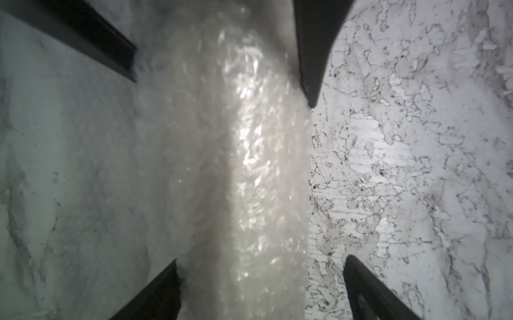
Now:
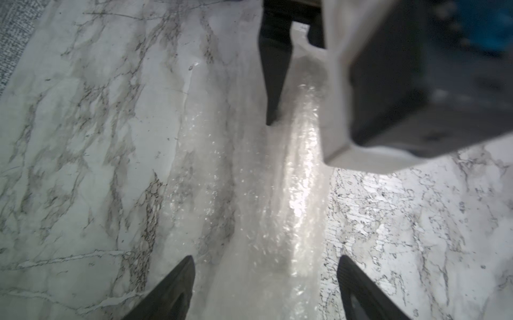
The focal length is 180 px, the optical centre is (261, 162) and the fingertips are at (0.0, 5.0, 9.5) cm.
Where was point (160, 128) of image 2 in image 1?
[48, 138]
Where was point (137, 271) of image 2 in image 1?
out of view
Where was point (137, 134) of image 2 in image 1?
[22, 154]
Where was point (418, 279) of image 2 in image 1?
[444, 287]
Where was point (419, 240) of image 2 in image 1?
[442, 231]
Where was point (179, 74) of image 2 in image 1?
[53, 47]
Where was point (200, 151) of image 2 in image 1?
[109, 160]
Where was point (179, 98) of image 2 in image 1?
[62, 87]
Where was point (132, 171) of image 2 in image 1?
[30, 207]
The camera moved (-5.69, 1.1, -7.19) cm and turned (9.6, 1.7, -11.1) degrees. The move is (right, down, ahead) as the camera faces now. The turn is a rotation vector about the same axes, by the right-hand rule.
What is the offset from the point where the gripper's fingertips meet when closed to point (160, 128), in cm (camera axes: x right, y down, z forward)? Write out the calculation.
Match in image 1: (48, 138)
Lens distortion: small
Without the rotation = (48, 138) rotated by (-9.6, -1.7, 11.1) degrees = (47, 126)
Parallax in x = 47 − 160 = -113 px
Pixels from centre = 47 − 261 = -214 px
Depth = (focal length × move right − pixels from centre × move ahead) / parallax = (180 × (-5.69) − (-214) × (-7.19)) / (-113) = (-1024.2 − 1538.66) / (-113) = -2562.86 / (-113) = 22.7 cm
Right of the camera ≈ -12.8 cm
Down from the camera ≈ -4.1 cm
From the fingertips = (right, down, depth) − fingertips = (-12.8, -4.1, 22.7) − (0.0, 5.0, 9.5) = (-12.8, -9.1, 13.2) cm
Would the fingertips close on that exact spot? no
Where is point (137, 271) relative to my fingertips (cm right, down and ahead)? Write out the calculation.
Match in image 1: out of view, so can't triangulate
Depth ≈ 19.8 cm
Right of the camera ≈ -13.8 cm
Down from the camera ≈ 11.3 cm
From the fingertips = (right, down, depth) − fingertips = (-13.8, 11.3, 19.8) − (0.0, 5.0, 9.5) = (-13.8, 6.3, 10.3) cm
Would the fingertips close on that exact spot? no
